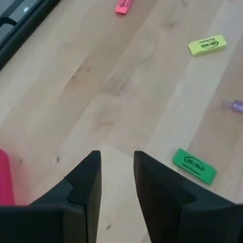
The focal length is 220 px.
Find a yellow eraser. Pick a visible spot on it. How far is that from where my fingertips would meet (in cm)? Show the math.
Where the fingertips would meet: pixel (118, 161), depth ≈ 11.0 cm
Yellow eraser: pixel (208, 44), depth ≈ 31.1 cm
Forward = object depth − fingertip depth = 31.1 − 11.0 = 20.1 cm
Right of the fingertips ≈ 14.8 cm
Down from the fingertips ≈ -13.2 cm
Straight-line distance = √(forward² + right² + down²) = √(20.1² + 14.8² + (-13.2)²) = 28.2 cm
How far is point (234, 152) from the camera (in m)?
0.26
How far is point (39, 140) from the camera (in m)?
0.29
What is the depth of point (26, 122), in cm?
30.7
